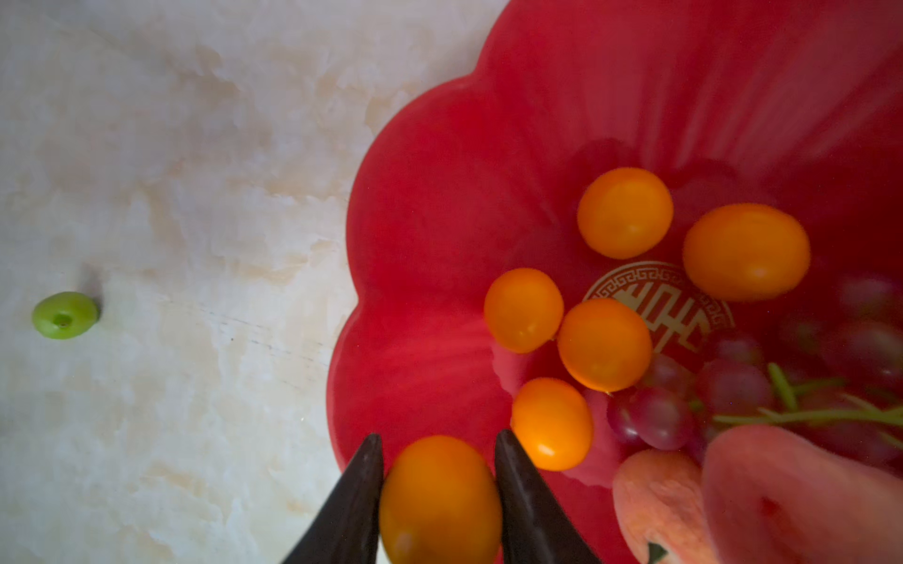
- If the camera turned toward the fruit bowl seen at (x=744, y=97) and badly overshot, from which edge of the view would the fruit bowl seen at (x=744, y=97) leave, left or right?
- Left.
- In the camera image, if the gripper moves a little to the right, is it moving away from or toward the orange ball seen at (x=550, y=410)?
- Toward.
